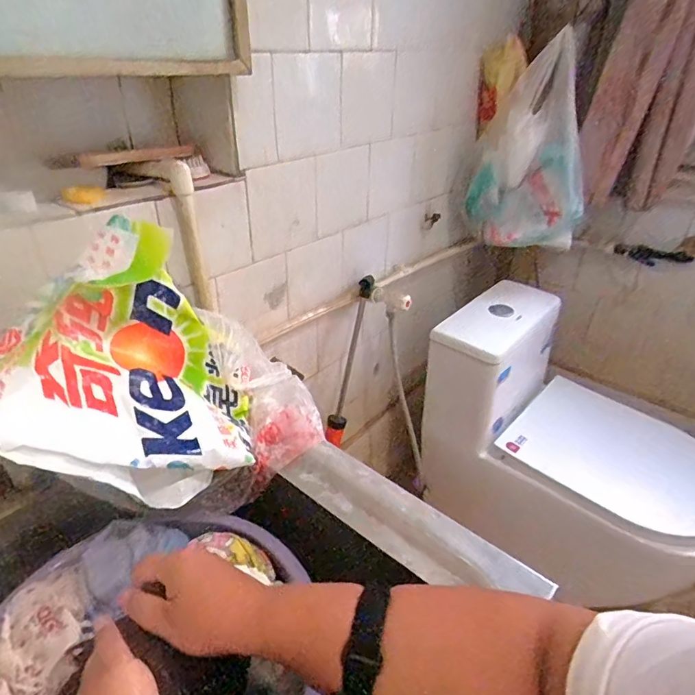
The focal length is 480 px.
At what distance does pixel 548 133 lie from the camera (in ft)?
2.996

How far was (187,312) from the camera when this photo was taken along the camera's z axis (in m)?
0.596

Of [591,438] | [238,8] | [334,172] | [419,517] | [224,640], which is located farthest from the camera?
[591,438]

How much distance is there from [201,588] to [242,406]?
0.263 metres

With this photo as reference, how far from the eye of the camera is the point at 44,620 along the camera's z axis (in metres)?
0.459

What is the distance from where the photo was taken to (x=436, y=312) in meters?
1.337

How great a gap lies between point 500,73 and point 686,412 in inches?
42.87

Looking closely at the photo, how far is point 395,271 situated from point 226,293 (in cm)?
44.3

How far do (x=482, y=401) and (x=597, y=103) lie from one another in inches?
25.16

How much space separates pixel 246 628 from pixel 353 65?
0.770 m

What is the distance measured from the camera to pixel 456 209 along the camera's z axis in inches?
43.23

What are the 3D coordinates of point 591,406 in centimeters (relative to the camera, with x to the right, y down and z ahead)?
(65.4, 15.7, 129.0)

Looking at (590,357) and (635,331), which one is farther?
(590,357)

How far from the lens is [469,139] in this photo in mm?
1014

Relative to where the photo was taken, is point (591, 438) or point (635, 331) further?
point (591, 438)

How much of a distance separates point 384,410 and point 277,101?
796mm

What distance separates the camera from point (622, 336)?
1.267 m

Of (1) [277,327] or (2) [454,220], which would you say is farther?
(2) [454,220]

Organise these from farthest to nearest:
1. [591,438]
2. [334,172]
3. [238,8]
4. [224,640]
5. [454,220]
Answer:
[591,438], [454,220], [334,172], [238,8], [224,640]

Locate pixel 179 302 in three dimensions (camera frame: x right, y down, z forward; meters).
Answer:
(-0.206, -0.055, 0.587)

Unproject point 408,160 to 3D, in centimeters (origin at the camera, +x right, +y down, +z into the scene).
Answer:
(12.5, -38.7, 99.2)

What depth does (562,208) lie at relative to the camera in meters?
0.998

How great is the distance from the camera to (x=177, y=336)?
0.597m
